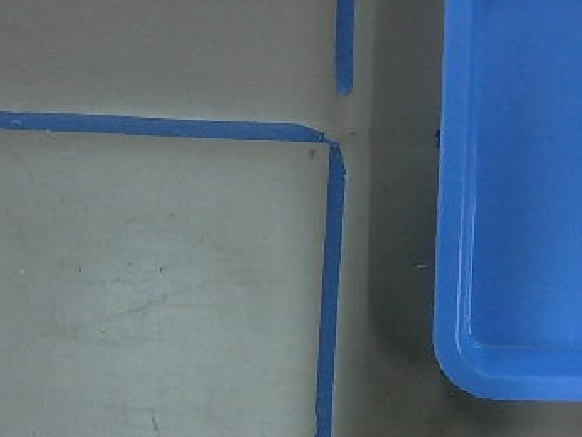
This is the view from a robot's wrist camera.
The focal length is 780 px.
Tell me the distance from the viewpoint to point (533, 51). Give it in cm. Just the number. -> 44.7
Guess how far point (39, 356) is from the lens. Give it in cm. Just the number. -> 48.1
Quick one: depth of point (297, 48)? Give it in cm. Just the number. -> 45.7
